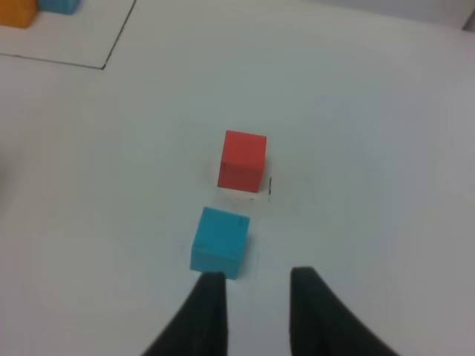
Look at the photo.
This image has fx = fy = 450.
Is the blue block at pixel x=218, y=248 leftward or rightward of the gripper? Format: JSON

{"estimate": "left"}

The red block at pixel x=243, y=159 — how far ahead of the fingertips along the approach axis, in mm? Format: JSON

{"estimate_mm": 282}

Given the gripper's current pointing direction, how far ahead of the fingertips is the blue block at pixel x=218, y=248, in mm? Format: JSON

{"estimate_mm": 207}

